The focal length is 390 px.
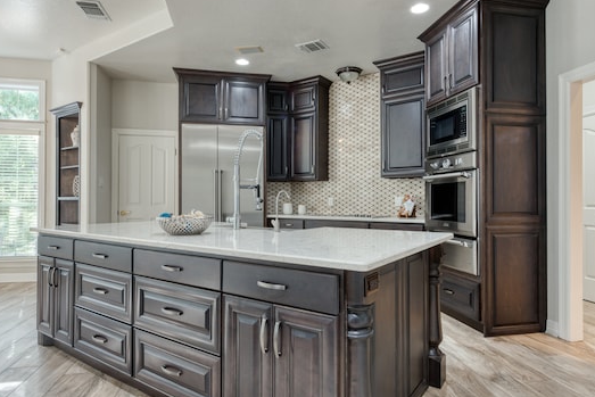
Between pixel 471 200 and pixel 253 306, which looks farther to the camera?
pixel 471 200

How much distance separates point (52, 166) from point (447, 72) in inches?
207

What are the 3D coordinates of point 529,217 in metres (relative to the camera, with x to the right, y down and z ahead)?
(1.85, 0.15, 3.01)

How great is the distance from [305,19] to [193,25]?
3.58ft

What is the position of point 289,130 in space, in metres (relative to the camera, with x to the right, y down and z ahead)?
(-0.11, -0.96, 5.42)

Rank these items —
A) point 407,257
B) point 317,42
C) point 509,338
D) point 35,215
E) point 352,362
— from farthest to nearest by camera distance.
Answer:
1. point 35,215
2. point 317,42
3. point 509,338
4. point 407,257
5. point 352,362

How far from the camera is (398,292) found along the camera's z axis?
1678mm

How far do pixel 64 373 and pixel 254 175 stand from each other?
126 inches

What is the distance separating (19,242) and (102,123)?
6.84 feet

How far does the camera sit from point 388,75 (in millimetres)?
4548

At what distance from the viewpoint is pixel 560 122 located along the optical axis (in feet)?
9.47

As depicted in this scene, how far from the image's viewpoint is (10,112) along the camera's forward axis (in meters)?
5.51

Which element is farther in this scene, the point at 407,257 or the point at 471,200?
the point at 471,200

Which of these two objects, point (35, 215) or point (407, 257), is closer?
point (407, 257)

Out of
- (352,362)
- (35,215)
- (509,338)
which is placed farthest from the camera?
(35,215)

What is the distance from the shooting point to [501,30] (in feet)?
9.82

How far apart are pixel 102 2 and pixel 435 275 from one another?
3974 millimetres

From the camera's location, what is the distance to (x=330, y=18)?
3.55 meters

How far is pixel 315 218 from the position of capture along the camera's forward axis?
4827 mm

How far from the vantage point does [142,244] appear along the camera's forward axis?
1997 mm

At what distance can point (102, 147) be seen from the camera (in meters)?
5.20

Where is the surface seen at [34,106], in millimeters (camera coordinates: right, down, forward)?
(-3698, -1300, 5585)

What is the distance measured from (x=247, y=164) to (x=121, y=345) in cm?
327
